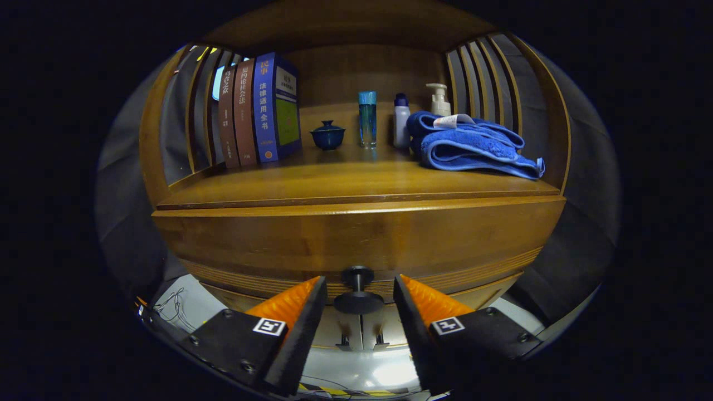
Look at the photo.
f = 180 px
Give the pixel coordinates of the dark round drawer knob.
(358, 301)
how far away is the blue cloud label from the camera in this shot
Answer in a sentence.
The camera can't see the blue cloud label from here.
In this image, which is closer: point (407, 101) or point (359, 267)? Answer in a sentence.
Of the two, point (407, 101) and point (359, 267), the one nearest the camera is point (359, 267).
